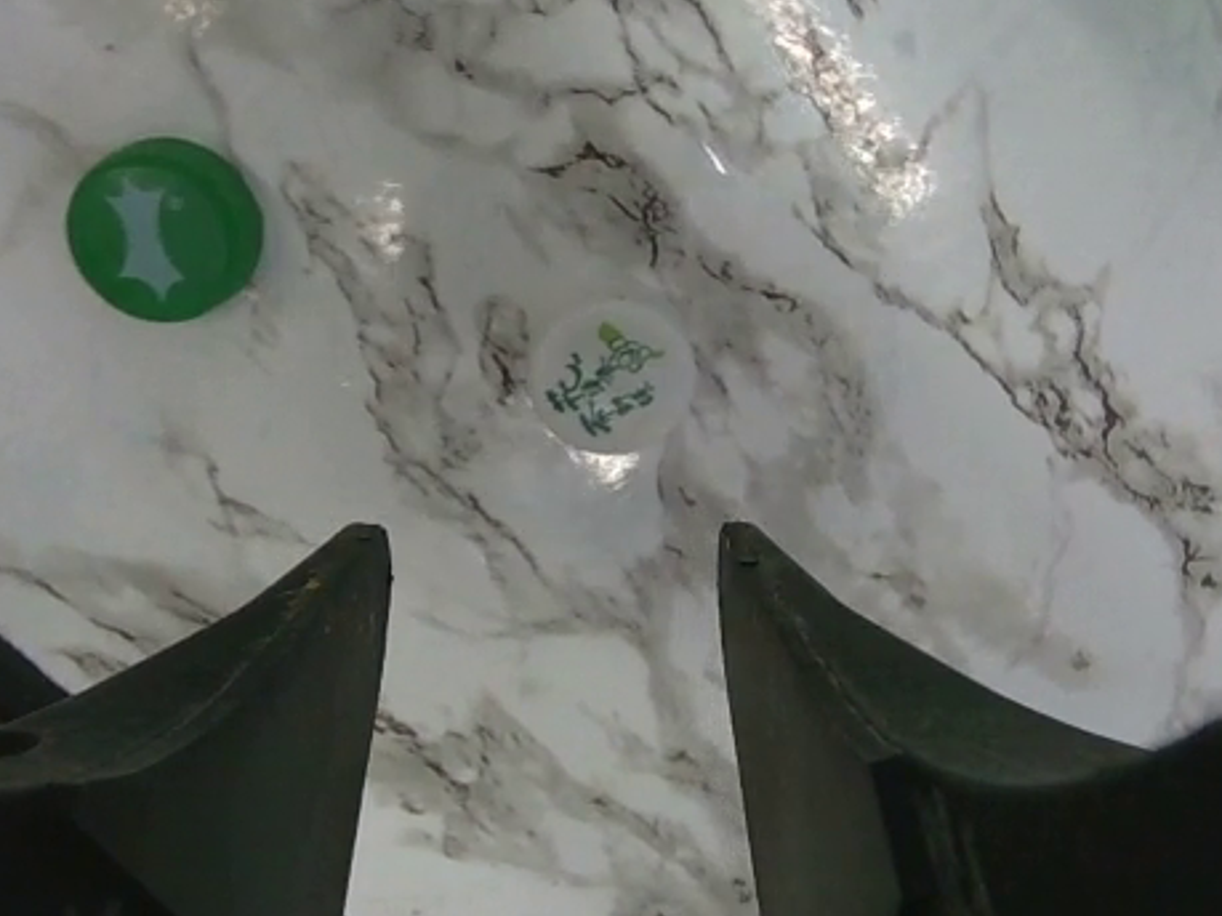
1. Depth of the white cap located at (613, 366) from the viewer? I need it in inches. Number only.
7.7
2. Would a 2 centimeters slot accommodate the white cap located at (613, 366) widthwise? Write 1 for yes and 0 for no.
0
